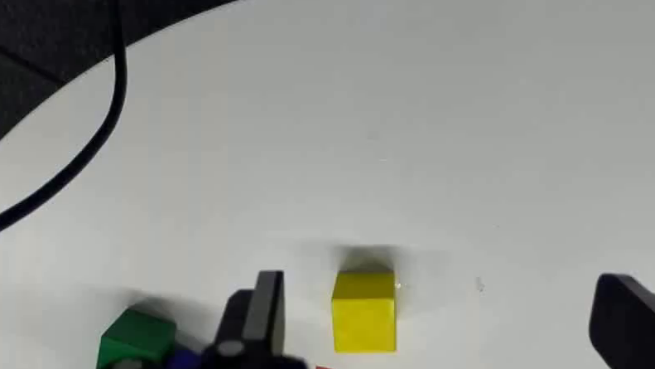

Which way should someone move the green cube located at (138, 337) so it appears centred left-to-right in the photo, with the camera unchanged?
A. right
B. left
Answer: A.
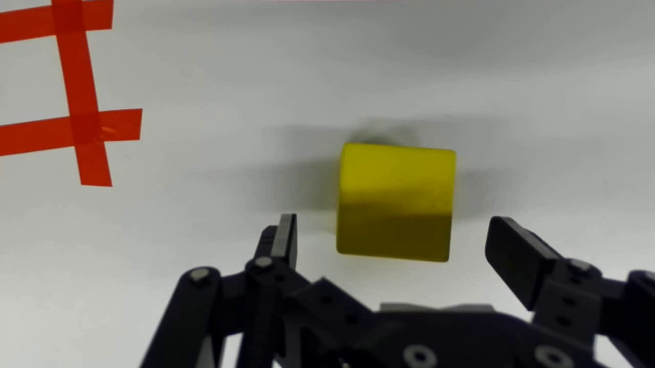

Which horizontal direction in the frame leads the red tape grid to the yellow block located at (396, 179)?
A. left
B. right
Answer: B.
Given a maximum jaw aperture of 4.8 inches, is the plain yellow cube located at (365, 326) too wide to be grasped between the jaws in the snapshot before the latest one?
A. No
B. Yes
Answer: A.
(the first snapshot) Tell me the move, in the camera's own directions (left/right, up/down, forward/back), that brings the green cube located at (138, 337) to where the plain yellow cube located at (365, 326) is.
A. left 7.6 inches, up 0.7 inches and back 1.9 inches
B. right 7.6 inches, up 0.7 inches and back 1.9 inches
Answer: B.
